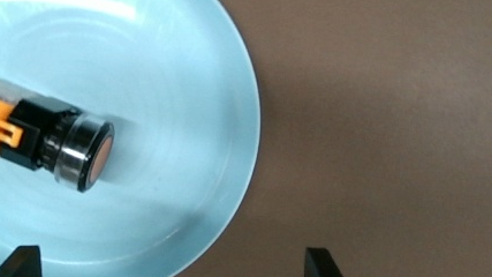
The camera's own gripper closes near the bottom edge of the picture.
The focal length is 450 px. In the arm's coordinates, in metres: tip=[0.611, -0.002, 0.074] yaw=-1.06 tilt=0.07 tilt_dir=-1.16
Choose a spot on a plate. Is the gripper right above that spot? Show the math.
Plate: at (161, 28)
Going straight down, the gripper lands at: (171, 208)
Offset right in the image ≈ -0.002 m
Offset up in the image ≈ 0.094 m
Image right, in the arm's axes = (cos(yaw), sin(yaw)) = (cos(-1.06), sin(-1.06)) = (0.489, -0.872)
Image up, in the arm's axes = (-sin(yaw), cos(yaw)) = (0.872, 0.489)
Move = offset right × image right + offset up × image up = -0.002 × (0.489, -0.872) + 0.094 × (0.872, 0.489) = (0.081, 0.048) m
Target = tip + move = (0.611, -0.002) + (0.081, 0.048) = (0.692, 0.046) m
Length of the move = √(0.081² + 0.048²) = 0.094 m
Lined up (within 0.02 m)? 0.094 ≥ 0.02, so no
